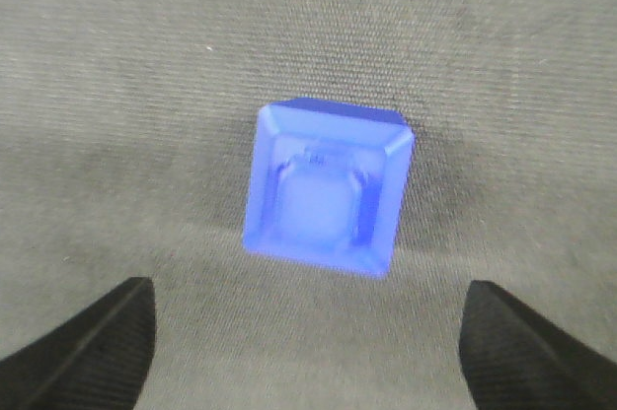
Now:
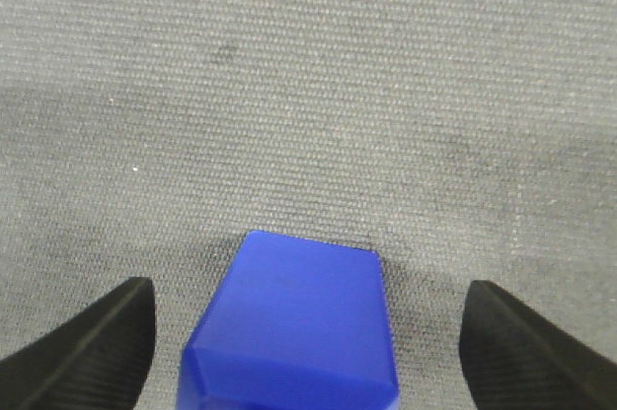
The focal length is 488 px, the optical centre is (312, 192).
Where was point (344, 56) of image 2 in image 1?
out of view
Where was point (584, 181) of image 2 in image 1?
[569, 42]
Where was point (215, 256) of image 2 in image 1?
hidden
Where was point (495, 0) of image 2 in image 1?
out of view
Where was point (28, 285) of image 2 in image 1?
[121, 150]
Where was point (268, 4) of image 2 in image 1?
out of view
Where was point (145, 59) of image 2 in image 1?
out of view
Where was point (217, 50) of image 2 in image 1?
out of view
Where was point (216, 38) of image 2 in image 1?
out of view
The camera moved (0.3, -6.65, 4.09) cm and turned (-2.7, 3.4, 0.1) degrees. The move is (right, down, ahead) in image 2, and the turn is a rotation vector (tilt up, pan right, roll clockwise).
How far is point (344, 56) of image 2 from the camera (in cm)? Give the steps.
Match in image 1: out of view, so can't triangulate
Estimated depth ≈ 15.8 cm
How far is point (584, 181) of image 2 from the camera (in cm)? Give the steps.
Match in image 1: (569, 42)
Lens distortion: small
With the camera's turn undone = (569, 42) rotated by (2.7, -3.4, -0.1) degrees = (536, 21)
Parallax in y = 21 - 181 = -160 px
Pixels from centre = 21 - 192 = -171 px
Depth = (focal length * move down - pixels from centre * move ahead) / parallax = (488 * (-6.65) - (-171) * 4.09) / (-160) = (-3245.2 - (-699.39)) / (-160) = -2545.81 / (-160) = 15.9 cm
